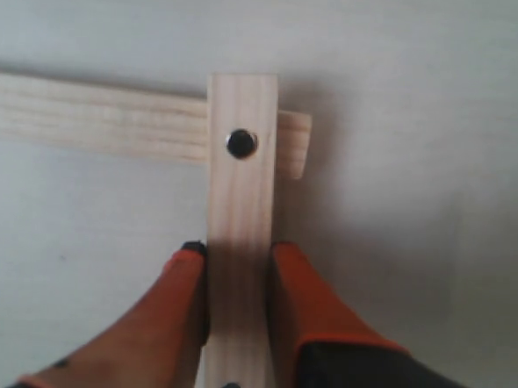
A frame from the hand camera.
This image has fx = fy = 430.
Question: Working up from the photo's lower edge, would the narrow plain strip at [86, 116] be met later than the wide strip at [241, 195]?
Answer: yes

Question: If a sheet were pulled sideways across the picture so it covered the narrow plain strip at [86, 116] before the wide strip at [241, 195], which side would it come from, left or right?
Answer: left

Question: Once the image is turned upside down by a half-turn rotation, is the narrow plain strip at [86, 116] on the left or right of the wide strip at [241, 195]?
Answer: right

Question: Taking image rows numbered from the top, is the row of the narrow plain strip at [86, 116] minus the row of the wide strip at [241, 195] negative or positive?
Answer: negative

